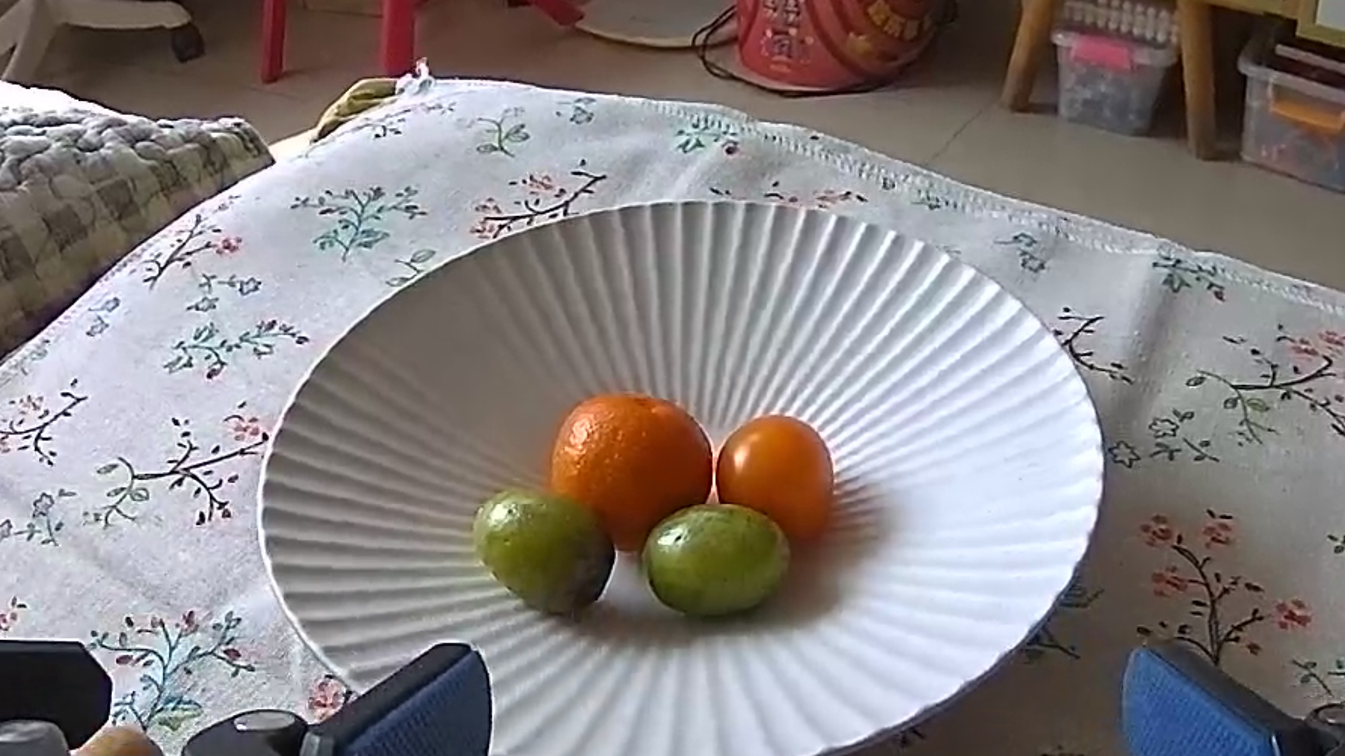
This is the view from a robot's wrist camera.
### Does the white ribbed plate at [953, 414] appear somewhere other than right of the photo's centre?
No

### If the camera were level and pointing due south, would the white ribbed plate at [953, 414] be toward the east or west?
West

